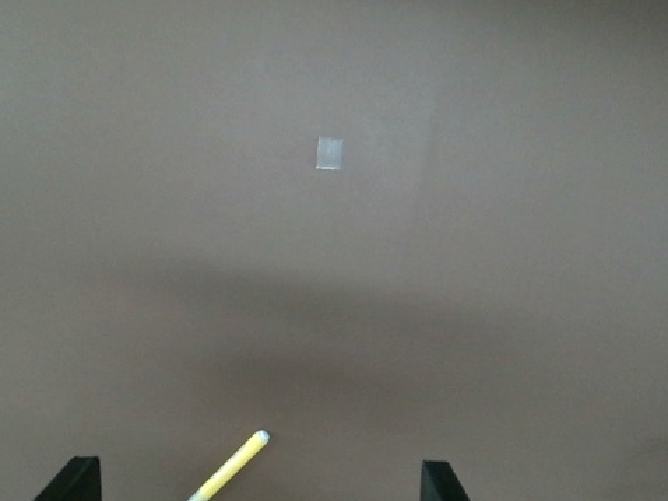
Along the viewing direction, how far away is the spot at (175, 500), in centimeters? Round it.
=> 57 cm
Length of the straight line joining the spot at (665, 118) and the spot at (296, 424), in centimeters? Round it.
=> 46 cm
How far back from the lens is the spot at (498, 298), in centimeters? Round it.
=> 54 cm
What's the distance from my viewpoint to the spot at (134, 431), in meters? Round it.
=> 0.56 m
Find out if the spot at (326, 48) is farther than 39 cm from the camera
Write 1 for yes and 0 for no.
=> 1
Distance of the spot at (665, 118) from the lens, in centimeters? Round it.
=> 52 cm
